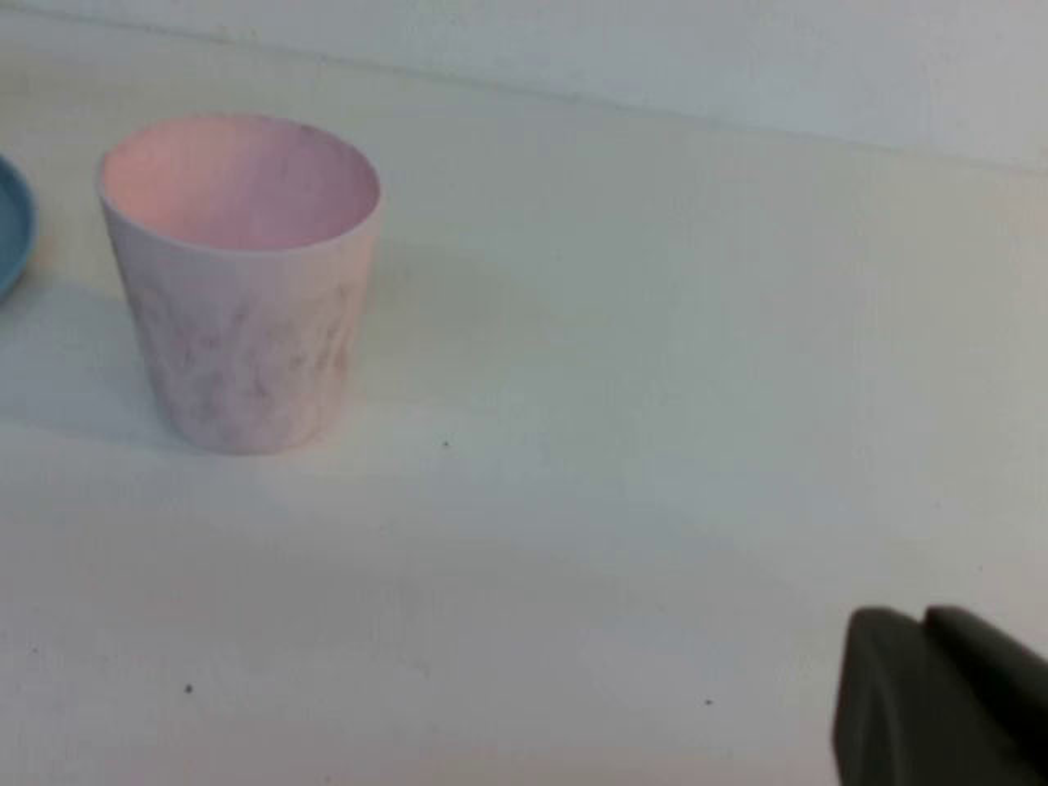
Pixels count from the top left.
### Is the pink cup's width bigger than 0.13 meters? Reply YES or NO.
NO

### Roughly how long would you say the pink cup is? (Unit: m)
The overall length of the pink cup works out to 0.104 meters.

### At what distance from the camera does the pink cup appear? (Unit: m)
In this image, the depth of the pink cup is roughly 0.325 meters.

